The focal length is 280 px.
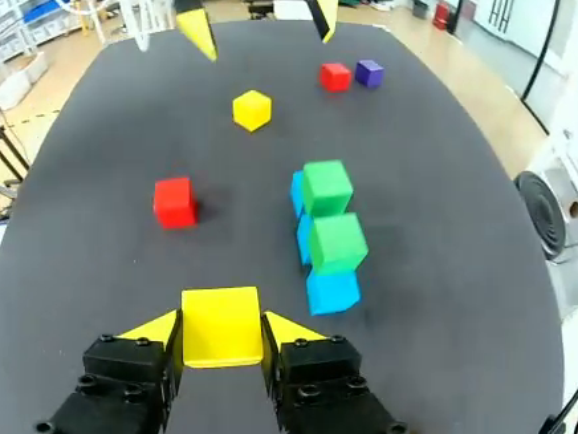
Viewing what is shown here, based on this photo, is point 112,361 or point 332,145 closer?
point 112,361

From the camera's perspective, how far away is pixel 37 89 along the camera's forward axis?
169.8cm

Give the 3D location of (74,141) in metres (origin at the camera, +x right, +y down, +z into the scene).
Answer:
(-0.277, -0.103, 0.281)

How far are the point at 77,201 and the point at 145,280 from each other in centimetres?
13.0

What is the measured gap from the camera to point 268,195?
26.1 cm

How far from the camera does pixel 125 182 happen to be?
0.25 meters

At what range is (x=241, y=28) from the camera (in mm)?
476

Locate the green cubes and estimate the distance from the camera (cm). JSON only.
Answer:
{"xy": [329, 209], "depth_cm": 20.7}

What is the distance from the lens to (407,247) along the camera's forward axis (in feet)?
0.81

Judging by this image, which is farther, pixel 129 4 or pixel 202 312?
pixel 129 4

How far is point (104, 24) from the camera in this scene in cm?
255.8

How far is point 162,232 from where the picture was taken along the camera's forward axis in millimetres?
228

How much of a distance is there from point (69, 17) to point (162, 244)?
184.49 inches

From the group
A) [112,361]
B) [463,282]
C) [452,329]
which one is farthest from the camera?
[463,282]

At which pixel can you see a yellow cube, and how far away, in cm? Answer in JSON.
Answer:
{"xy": [220, 327], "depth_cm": 9.6}

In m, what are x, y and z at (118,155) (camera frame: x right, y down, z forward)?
(-0.192, -0.071, 0.272)

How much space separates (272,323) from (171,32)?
0.62 metres

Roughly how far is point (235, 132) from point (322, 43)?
0.31m

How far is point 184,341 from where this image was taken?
0.09 metres

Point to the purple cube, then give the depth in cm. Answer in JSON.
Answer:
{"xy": [367, 73], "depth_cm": 36.6}
